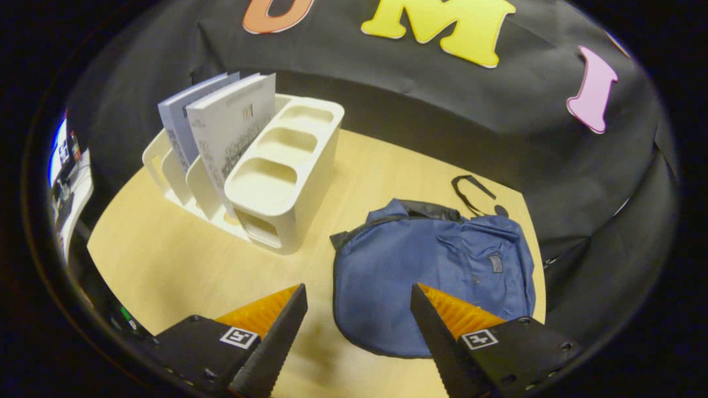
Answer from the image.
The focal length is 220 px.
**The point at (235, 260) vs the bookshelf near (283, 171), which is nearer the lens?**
The bookshelf near (283, 171)

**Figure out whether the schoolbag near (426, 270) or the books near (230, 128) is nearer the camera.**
The books

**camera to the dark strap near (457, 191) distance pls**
532 millimeters

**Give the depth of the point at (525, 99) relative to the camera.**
343 millimeters

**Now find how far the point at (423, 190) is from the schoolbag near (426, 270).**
260 millimeters

